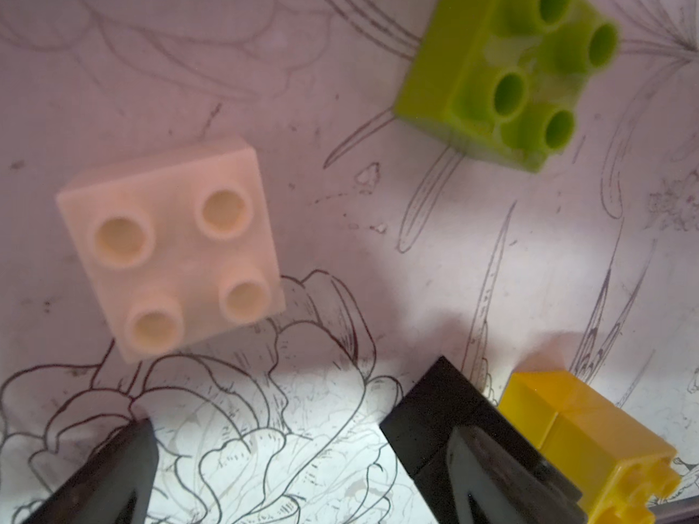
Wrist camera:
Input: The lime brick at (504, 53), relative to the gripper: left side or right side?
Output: Right.
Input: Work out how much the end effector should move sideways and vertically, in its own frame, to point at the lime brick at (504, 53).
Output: Right 3.8 cm, up 8.7 cm.
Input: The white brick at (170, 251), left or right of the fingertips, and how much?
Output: Left 2.3 cm.
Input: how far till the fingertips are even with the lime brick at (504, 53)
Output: 1.5 cm.
